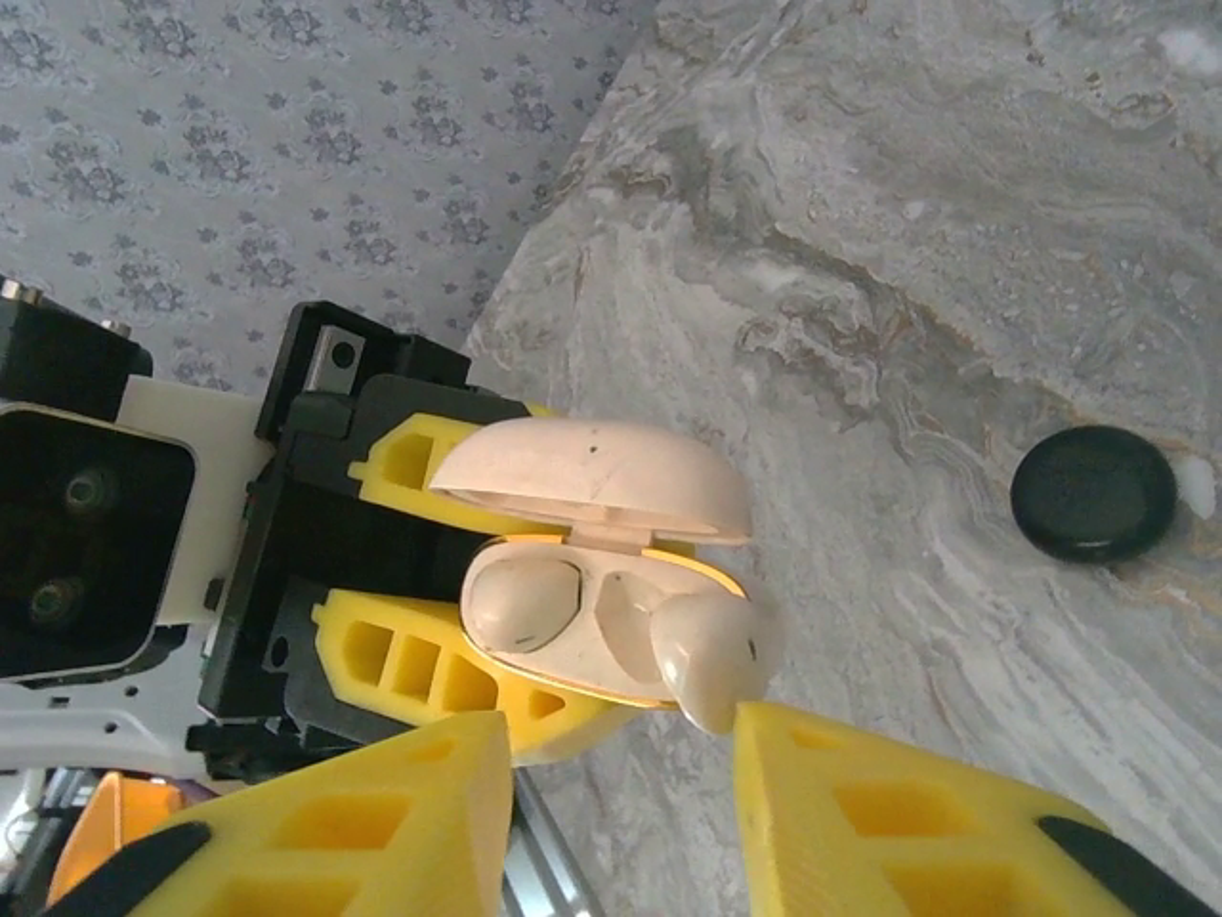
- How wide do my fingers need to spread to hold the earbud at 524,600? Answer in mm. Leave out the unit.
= 18
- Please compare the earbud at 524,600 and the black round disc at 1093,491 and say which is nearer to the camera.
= earbud
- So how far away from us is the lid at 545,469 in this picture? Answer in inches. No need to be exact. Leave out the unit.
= 4
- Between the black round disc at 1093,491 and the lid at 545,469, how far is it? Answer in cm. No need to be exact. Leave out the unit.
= 22
